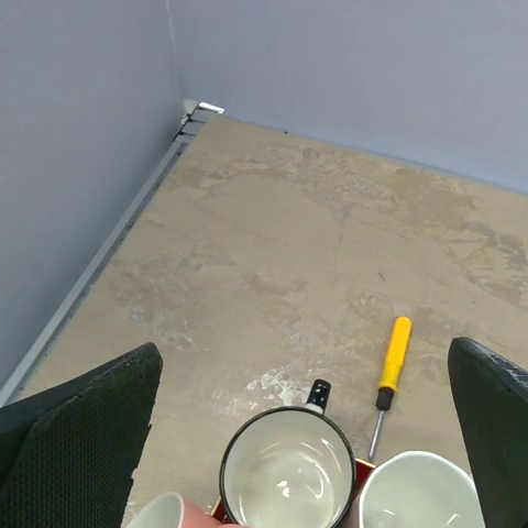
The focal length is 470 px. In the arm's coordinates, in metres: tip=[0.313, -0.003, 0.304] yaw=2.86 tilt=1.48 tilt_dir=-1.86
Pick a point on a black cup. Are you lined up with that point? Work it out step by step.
Black cup: pixel (287, 471)
Going straight down, the gripper lands at: (281, 518)
Error right in the picture ~ 0.002 m
Error up in the picture ~ 0.023 m
Picture right, in the arm's axes = (cos(yaw), sin(yaw)) = (cos(2.86), sin(2.86)) = (-0.961, 0.278)
Picture up, in the arm's axes = (-sin(yaw), cos(yaw)) = (-0.278, -0.961)
Move = error right * picture right + error up * picture up = 0.002 * (-0.961, 0.278) + 0.023 * (-0.278, -0.961) = (-0.008, -0.022) m
Target = tip + move = (0.313, -0.003) + (-0.008, -0.022) = (0.305, -0.025) m
Length of the move = sqrt((-0.008)**2 + (-0.022)**2) = 0.023 m
Lined up (within 0.02 m)? 0.023 >= 0.02, so no
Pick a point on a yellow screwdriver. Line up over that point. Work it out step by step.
Yellow screwdriver: pixel (394, 356)
Going straight down, the gripper lands at: (281, 518)
Error right in the picture ~ 0.097 m
Error up in the picture ~ 0.139 m
Picture right, in the arm's axes = (cos(yaw), sin(yaw)) = (cos(2.86), sin(2.86)) = (-0.961, 0.278)
Picture up, in the arm's axes = (-sin(yaw), cos(yaw)) = (-0.278, -0.961)
Move = error right * picture right + error up * picture up = 0.097 * (-0.961, 0.278) + 0.139 * (-0.278, -0.961) = (-0.132, -0.107) m
Target = tip + move = (0.313, -0.003) + (-0.132, -0.107) = (0.181, -0.110) m
Length of the move = sqrt((-0.132)**2 + (-0.107)**2) = 0.170 m
Lined up already (within 0.02 m)? 0.170 >= 0.02, so no
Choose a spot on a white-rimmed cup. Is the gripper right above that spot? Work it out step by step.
White-rimmed cup: pixel (418, 492)
Going straight down, the gripper lands at: (281, 518)
Error right in the picture ~ 0.089 m
Error up in the picture ~ 0.003 m
Picture right, in the arm's axes = (cos(yaw), sin(yaw)) = (cos(2.86), sin(2.86)) = (-0.961, 0.278)
Picture up, in the arm's axes = (-sin(yaw), cos(yaw)) = (-0.278, -0.961)
Move = error right * picture right + error up * picture up = 0.089 * (-0.961, 0.278) + 0.003 * (-0.278, -0.961) = (-0.086, 0.022) m
Target = tip + move = (0.313, -0.003) + (-0.086, 0.022) = (0.227, 0.019) m
Length of the move = sqrt((-0.086)**2 + 0.022**2) = 0.089 m
Lined up (within 0.02 m)? 0.089 >= 0.02, so no
